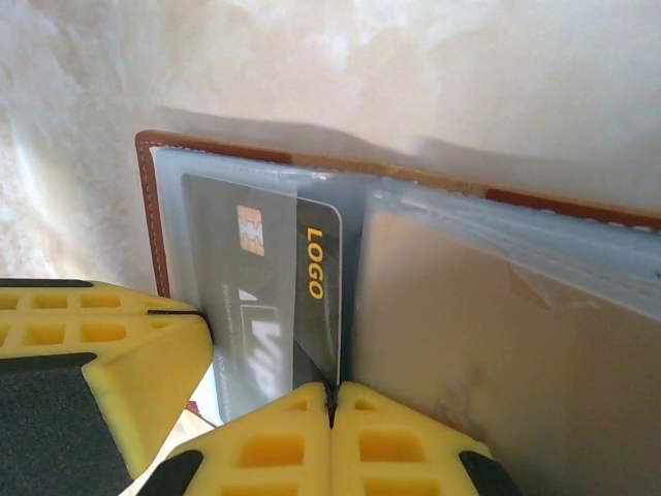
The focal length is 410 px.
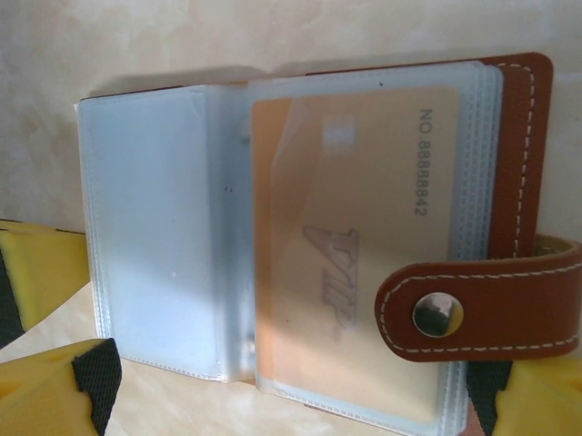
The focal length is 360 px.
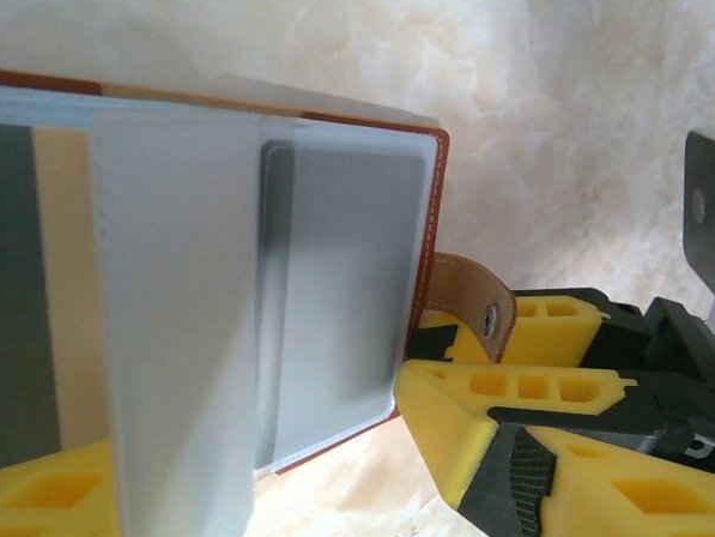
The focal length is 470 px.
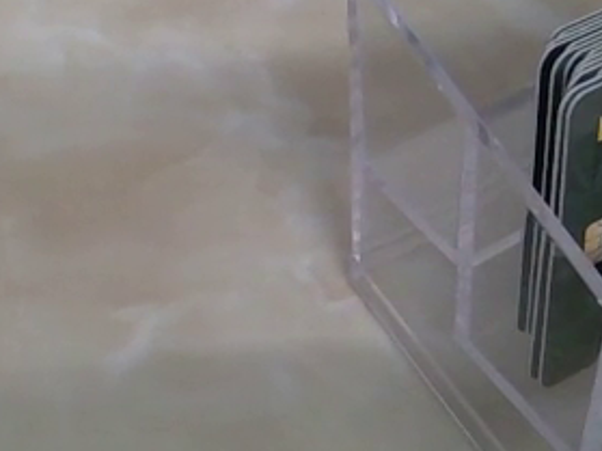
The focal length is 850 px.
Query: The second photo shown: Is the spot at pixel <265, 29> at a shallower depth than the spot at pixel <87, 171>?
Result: Yes.
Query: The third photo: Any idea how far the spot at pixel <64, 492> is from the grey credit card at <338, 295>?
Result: Around 7.5cm, point to point.
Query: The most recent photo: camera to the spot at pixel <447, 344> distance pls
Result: That's 16.7cm.
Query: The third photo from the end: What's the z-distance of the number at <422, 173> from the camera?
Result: Roughly 8.0cm.
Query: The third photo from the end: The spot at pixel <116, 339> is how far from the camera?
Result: I'd estimate 14.2cm.
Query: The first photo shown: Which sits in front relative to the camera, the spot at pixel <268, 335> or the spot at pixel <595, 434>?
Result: Going with the spot at pixel <595, 434>.
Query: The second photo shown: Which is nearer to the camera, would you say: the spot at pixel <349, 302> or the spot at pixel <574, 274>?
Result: The spot at pixel <574, 274> is nearer.
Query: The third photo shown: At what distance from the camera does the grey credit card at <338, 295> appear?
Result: Around 12.9cm.
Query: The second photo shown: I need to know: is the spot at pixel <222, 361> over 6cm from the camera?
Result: Yes.
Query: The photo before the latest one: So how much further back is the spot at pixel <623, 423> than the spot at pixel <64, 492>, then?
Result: The spot at pixel <623, 423> sits 3.9cm further back.
